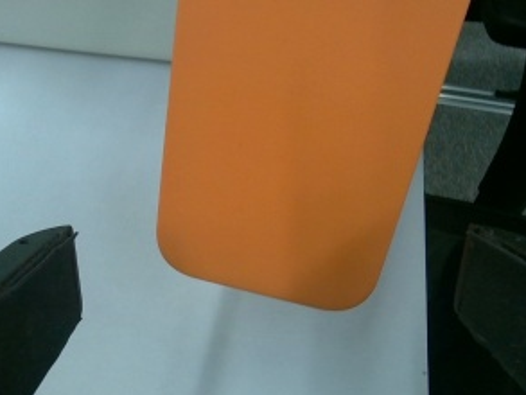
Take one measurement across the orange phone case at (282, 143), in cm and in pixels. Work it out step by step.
Real size ≈ 6.5 cm
Edges: (167, 132), (418, 156)
Size in pixels = √((418 − 167)² + (156 − 132)²) = 252 px
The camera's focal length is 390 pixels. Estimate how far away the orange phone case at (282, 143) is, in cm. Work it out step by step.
Distance from the camera = focal length × real size / size in pixels = 390 × 6.5 / 252 = 10.1 cm
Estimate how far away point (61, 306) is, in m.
0.087
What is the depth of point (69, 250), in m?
0.091
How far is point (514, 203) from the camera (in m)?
0.477
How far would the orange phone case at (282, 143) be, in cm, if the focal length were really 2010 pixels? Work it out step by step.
Distance from the camera = focal length × real size / size in pixels = 2010 × 6.5 / 252 = 51.8 cm
